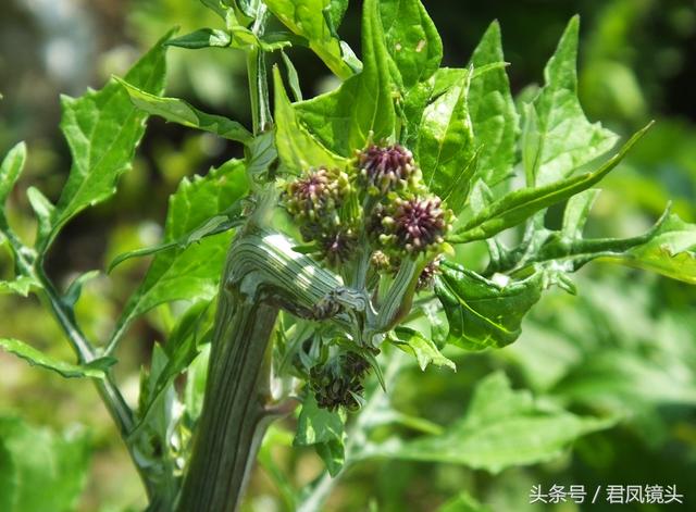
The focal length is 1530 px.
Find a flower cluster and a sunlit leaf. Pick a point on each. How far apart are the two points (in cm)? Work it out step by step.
Flower cluster: at (322, 212), depth ~ 23.7 cm
Sunlit leaf: at (103, 139), depth ~ 30.8 cm
Difference across the image ~ 4.8 cm
Depth difference = 30.8 - 23.7 = 7.1 cm
Total distance = sqrt(difference across the image**2 + depth difference**2) = sqrt(4.8**2 + 7.1**2) = 8.6 cm
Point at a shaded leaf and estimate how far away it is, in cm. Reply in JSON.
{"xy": [498, 432], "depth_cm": 37.1}
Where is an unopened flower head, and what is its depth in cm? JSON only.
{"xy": [417, 224], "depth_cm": 23.4}
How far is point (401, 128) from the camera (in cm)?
25.2
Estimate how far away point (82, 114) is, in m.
0.310
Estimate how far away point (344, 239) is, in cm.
24.0
